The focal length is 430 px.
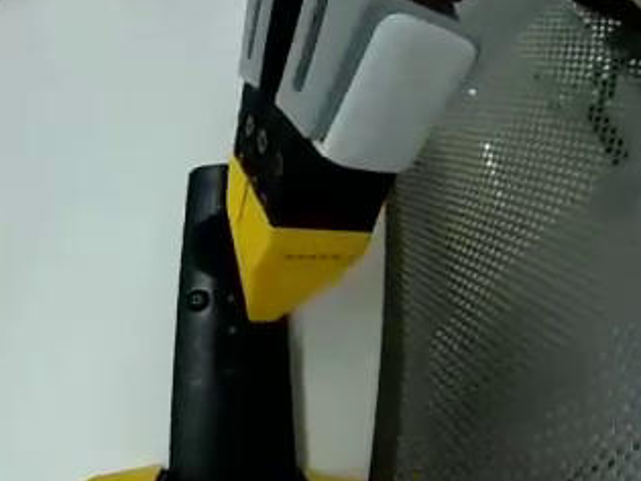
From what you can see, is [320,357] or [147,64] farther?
[147,64]

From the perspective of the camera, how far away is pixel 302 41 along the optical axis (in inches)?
2.86

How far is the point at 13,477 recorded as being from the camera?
0.101 metres

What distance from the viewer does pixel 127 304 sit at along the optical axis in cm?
14.9

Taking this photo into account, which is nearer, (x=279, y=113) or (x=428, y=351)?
(x=279, y=113)

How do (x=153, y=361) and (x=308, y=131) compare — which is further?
(x=153, y=361)

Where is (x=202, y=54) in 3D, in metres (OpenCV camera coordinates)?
(-0.076, -0.128, 0.265)

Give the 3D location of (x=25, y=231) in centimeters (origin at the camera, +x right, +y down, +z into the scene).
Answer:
(-13.2, -0.5, 16.1)

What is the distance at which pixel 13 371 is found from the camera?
0.123 m

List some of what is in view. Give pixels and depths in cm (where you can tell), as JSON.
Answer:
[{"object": "long black remote control", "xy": [224, 345], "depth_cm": 13.2}, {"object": "white mesh chair", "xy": [625, 345]}]

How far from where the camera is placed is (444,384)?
0.152 m

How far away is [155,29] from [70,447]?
0.295 m

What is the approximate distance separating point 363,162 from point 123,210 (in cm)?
13.9

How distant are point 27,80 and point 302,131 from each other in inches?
10.64

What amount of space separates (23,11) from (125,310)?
0.380 metres

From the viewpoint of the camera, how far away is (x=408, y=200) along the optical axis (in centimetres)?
20.8

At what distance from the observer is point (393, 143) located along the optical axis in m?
0.072

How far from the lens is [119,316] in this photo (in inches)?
5.74
